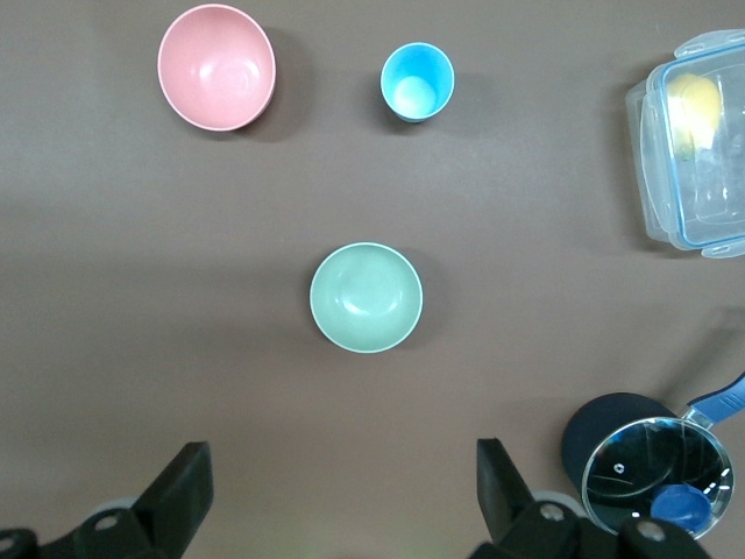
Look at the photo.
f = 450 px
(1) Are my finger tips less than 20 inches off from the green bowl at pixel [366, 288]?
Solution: Yes.
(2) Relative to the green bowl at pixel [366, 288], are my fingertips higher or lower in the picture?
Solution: Lower.
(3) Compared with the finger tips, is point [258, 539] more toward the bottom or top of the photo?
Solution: Bottom.
